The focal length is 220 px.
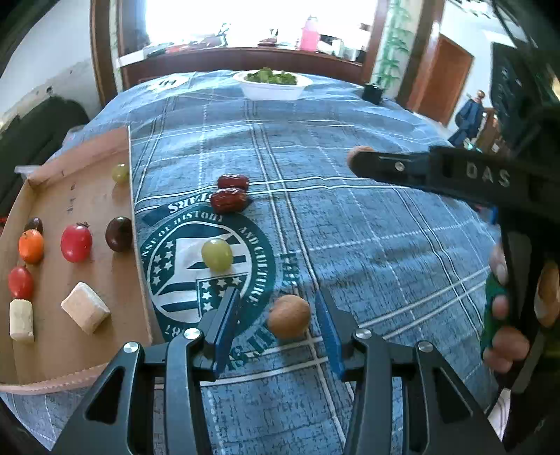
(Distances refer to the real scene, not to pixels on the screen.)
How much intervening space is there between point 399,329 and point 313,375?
72 millimetres

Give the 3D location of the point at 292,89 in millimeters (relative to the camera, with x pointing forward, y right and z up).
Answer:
(309, 26, 253)

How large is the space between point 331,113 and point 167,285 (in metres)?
0.377

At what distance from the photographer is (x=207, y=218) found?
0.576 ft

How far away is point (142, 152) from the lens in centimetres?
23.2

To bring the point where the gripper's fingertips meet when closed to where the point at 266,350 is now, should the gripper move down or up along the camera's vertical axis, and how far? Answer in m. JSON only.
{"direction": "down", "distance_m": 0.034}

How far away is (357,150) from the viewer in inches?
5.21

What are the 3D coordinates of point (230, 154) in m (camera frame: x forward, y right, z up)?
(0.236, -0.055, 0.097)

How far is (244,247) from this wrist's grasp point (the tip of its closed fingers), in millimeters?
48

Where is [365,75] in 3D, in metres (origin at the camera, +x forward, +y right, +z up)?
(0.636, 0.354, 0.647)

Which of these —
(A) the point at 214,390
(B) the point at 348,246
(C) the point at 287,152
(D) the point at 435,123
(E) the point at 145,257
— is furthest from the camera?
(D) the point at 435,123

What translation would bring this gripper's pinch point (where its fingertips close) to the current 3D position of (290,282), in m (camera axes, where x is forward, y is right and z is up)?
(0.018, 0.009, 0.003)

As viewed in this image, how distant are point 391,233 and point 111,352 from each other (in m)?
0.249

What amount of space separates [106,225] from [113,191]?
0.051 metres

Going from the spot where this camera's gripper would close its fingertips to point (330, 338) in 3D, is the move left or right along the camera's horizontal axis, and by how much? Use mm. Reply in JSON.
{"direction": "right", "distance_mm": 22}

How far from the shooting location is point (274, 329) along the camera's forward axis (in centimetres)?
11.3

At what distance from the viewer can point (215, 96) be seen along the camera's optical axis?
34.5 centimetres

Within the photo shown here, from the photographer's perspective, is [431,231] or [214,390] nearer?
[214,390]

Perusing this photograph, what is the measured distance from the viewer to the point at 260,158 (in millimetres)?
235

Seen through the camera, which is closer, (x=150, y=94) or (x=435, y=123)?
(x=150, y=94)

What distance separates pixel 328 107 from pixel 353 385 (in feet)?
1.375

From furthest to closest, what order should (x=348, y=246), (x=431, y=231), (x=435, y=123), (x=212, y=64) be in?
(x=435, y=123), (x=212, y=64), (x=431, y=231), (x=348, y=246)

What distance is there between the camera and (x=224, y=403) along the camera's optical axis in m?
0.094

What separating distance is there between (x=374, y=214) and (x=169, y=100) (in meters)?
0.393

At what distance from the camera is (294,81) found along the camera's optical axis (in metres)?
0.307

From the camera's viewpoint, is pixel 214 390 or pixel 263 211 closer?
pixel 214 390

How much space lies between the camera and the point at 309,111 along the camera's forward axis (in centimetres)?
33.3
